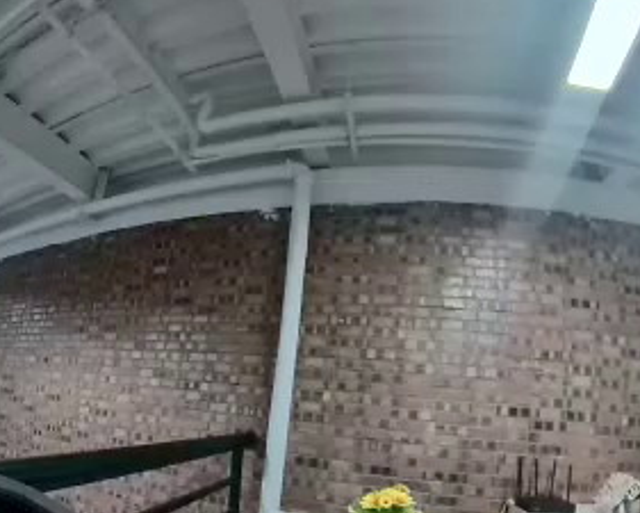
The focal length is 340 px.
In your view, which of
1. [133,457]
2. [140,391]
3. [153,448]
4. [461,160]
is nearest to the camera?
[133,457]

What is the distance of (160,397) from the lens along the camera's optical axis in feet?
6.004

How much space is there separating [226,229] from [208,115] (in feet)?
2.270

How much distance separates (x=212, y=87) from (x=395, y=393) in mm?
2028

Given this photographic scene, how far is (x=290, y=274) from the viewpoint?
185.4 cm

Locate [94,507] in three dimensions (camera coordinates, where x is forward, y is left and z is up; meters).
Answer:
(1.559, 1.518, -1.578)

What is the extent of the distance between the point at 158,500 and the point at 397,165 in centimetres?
258.3

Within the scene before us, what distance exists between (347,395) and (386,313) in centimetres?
48.5

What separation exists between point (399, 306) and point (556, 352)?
2.855ft

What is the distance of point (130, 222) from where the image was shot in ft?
7.977

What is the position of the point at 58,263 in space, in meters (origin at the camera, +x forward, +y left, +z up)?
(2.456, 2.138, 0.091)

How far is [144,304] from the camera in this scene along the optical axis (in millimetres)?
2119

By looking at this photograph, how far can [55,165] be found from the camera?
223.3 cm

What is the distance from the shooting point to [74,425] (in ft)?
6.025

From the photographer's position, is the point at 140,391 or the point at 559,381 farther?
the point at 140,391

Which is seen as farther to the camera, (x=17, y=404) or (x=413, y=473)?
(x=17, y=404)

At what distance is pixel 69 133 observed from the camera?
2.287 metres

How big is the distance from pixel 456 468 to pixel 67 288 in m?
2.958

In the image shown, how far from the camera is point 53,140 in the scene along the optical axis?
2.219 m

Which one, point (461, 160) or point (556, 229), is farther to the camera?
point (461, 160)

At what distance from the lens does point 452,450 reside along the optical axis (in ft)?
4.906

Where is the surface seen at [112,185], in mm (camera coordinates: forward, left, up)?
(2796, 1738, 714)

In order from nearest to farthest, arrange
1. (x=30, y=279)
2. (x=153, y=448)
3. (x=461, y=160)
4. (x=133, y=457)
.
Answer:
1. (x=133, y=457)
2. (x=153, y=448)
3. (x=461, y=160)
4. (x=30, y=279)
